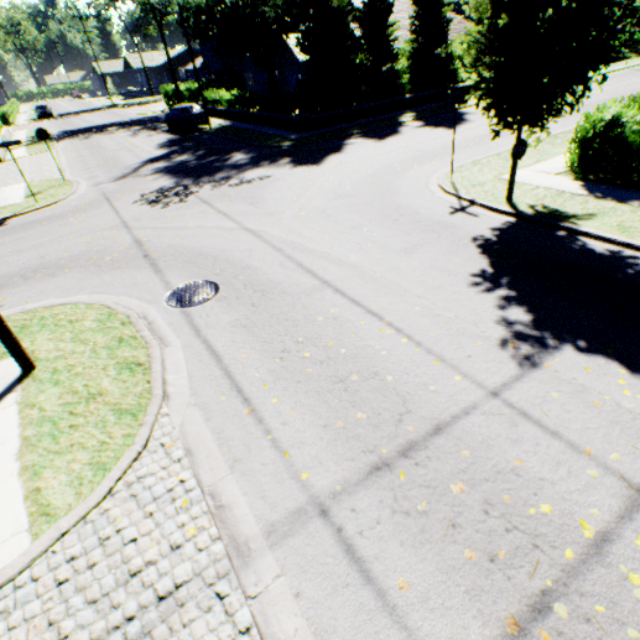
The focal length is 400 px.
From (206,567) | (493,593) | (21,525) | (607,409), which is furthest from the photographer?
(607,409)

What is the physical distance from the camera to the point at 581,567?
3.42m

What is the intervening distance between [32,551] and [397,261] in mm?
7395

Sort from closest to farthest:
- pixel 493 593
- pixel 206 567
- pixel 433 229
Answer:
1. pixel 493 593
2. pixel 206 567
3. pixel 433 229

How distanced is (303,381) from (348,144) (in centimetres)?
1677

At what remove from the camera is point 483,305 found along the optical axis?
6.87 meters

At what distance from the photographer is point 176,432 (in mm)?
5359

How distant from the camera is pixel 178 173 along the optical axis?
18190 mm

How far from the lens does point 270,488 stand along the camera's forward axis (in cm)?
448

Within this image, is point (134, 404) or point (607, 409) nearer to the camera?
point (607, 409)

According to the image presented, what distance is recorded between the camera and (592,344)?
5706 millimetres

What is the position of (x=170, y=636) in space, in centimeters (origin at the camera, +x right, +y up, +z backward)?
(-126, -269, -344)

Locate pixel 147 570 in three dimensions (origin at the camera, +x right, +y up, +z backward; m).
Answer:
(-1.65, -2.42, -3.91)

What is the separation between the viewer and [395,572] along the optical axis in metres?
3.60

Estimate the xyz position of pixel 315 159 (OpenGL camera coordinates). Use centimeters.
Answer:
(-17, 715, -1754)

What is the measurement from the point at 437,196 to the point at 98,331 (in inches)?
377

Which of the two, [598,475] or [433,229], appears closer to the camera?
[598,475]

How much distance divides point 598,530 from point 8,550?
588 cm

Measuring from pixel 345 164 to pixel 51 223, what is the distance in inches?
433

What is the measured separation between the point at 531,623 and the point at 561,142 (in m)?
16.6

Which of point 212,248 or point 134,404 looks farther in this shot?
point 212,248

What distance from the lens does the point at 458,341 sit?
6160 millimetres

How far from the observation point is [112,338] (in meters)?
7.32
